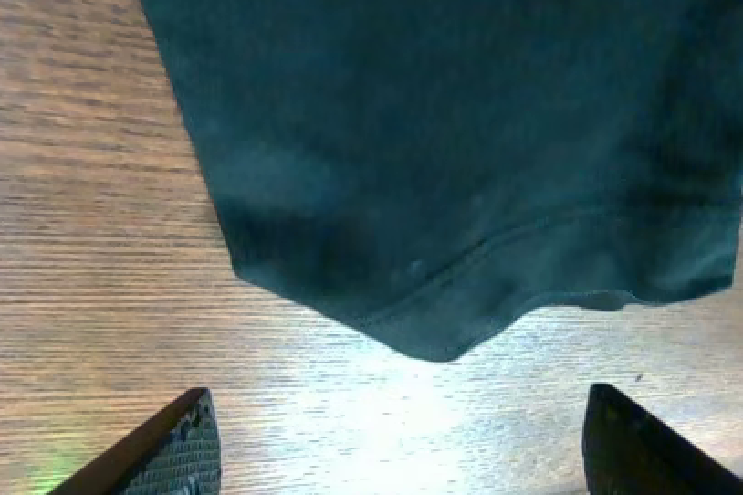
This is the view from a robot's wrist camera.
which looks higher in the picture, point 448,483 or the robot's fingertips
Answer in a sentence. In the picture, the robot's fingertips appear higher than point 448,483.
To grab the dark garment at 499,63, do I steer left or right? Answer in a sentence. It's right for the dark garment at 499,63.
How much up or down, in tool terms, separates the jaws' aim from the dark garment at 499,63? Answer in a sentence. I'd say 47 mm up.
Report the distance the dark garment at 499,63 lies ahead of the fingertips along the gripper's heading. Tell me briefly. Roughly 42 mm.
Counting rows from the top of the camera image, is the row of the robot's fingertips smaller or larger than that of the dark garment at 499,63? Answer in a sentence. The row number is larger for the robot's fingertips.
